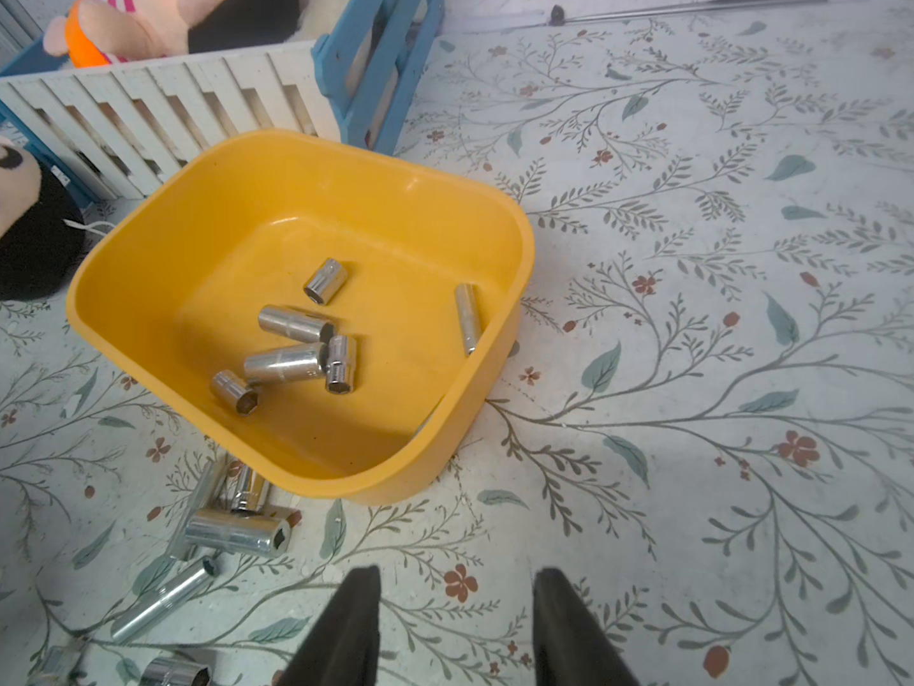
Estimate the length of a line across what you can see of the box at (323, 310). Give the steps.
Actual span ≈ 17.1 cm
Edge pixels: (193, 424), (473, 181)
Apparent span = sqrt((473 - 193)^2 + (424 - 181)^2) = 371 px
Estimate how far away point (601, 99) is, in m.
0.350
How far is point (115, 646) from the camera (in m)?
0.207
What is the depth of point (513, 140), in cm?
34.3
